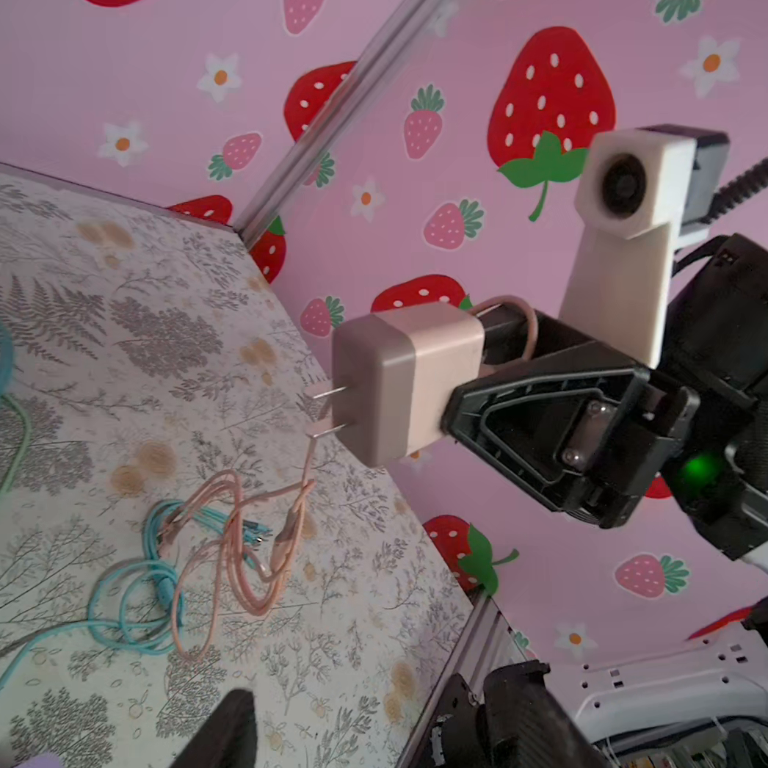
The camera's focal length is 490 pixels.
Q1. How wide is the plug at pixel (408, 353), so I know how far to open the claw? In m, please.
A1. 0.043

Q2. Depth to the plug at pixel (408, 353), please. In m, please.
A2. 0.152

